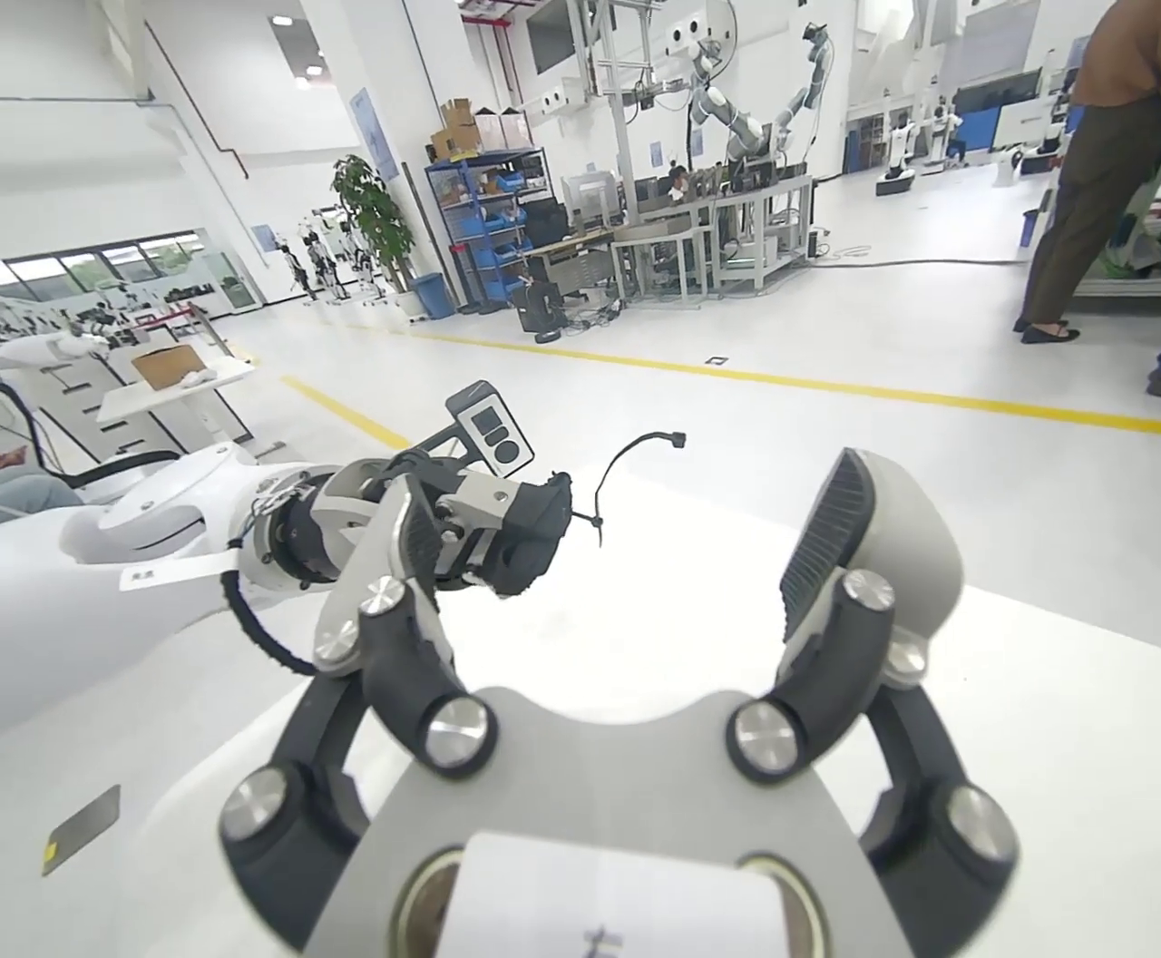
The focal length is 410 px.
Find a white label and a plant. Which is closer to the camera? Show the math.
White label: pixel (526, 896), depth ≈ 4.3 cm
Plant: pixel (360, 188), depth ≈ 441.6 cm
Comparison: 4.3 < 441.6
Closer: white label
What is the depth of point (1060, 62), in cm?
360.3
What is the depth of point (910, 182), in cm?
487.5
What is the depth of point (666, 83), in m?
3.610
